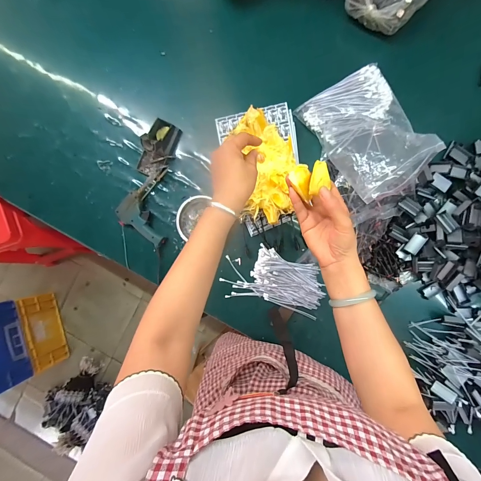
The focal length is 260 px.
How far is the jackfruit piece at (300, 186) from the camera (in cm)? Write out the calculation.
Endpoints: (306, 165), (306, 203)
Physical size ≈ 5.5 cm
Apparent size = 203 - 165 = 38 px
Depth = focal length * physical size / apparent size = 260 * 5.5 / 38 = 37.6 cm
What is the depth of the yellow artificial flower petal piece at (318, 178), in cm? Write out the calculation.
Endpoints: (318, 160), (315, 195)
Physical size ≈ 4.7 cm
Apparent size = sqrt((318 - 315)^2 + (195 - 160)^2) = 35 px
Depth = focal length * physical size / apparent size = 260 * 4.7 / 35 = 34.9 cm
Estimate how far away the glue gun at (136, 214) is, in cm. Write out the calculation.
Endpoints: (161, 168), (157, 249)
Physical size ≈ 22.5 cm
Apparent size = sqrt((161 - 157)^2 + (249 - 168)^2) = 81 px
Depth = focal length * physical size / apparent size = 260 * 22.5 / 81 = 72.2 cm
